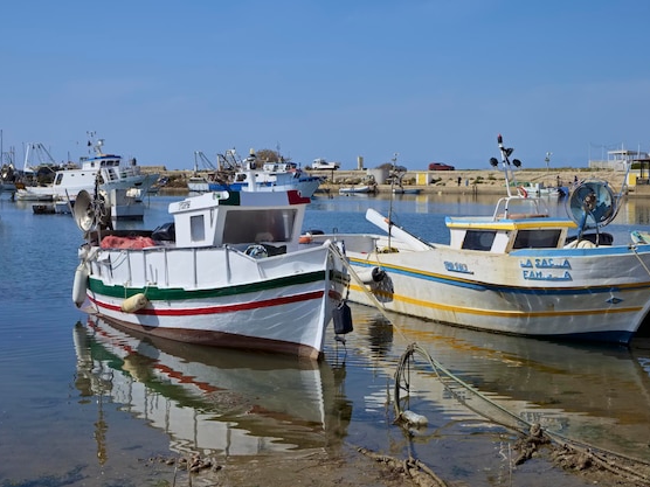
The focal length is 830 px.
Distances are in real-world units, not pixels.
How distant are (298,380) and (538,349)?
4.96 metres

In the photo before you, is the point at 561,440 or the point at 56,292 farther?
the point at 56,292

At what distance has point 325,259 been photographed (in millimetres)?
13432

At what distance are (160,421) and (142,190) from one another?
185 ft

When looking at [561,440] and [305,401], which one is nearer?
[561,440]

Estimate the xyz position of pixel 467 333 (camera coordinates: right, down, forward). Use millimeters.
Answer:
(2896, 1836, 16809)

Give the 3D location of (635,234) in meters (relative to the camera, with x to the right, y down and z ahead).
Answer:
(6.41, -0.19, 16.96)

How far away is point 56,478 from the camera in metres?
8.95

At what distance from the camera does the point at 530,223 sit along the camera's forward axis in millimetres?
17174

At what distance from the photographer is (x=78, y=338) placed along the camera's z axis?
16970mm

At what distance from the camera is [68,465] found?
30.8 ft

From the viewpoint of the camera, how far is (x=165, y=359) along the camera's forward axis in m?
15.0

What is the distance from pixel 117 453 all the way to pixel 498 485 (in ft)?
14.5

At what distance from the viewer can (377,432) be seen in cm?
1033

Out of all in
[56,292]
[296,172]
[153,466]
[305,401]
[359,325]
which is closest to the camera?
[153,466]

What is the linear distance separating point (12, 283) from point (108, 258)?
7574mm

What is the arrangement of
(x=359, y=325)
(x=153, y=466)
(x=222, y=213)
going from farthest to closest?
(x=359, y=325) → (x=222, y=213) → (x=153, y=466)

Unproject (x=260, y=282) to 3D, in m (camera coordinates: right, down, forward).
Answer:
(-1.09, 0.65, 13.98)

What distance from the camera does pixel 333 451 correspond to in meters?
9.73

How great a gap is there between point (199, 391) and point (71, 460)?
3.30 metres

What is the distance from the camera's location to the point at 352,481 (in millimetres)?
8520

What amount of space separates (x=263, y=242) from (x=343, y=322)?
3.31m

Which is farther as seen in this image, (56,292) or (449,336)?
(56,292)
